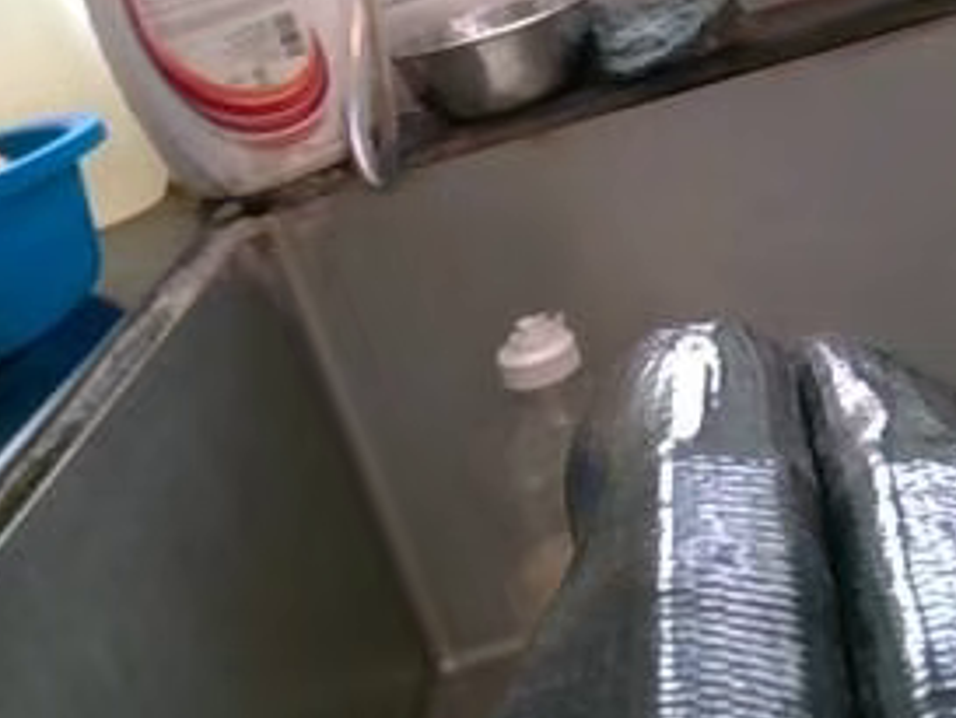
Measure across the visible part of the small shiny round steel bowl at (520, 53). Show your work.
Physical span ≈ 6.9 cm
Endpoints: (414, 83), (583, 36)
Apparent span = √((583 − 414)² + (83 − 36)²) = 175 px
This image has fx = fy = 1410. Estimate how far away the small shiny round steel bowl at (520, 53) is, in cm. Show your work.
Distance = focal length × physical span ÷ apparent span = 1410 × 6.9 ÷ 175 = 55.6 cm
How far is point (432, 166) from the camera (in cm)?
55.8
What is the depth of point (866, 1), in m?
0.566
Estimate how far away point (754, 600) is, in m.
0.064
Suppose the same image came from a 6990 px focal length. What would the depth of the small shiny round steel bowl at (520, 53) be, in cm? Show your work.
Distance = focal length × physical span ÷ apparent span = 6990 × 6.9 ÷ 175 = 275.6 cm
